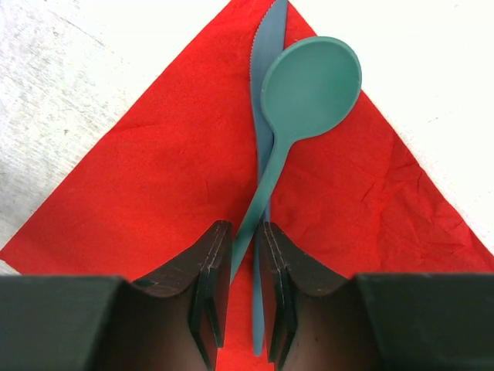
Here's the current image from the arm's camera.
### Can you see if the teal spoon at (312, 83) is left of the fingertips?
No.

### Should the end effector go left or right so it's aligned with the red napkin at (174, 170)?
left

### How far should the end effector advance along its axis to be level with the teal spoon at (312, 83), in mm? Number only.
34

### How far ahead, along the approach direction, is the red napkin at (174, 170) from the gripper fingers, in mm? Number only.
21

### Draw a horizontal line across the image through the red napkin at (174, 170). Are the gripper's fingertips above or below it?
Below.

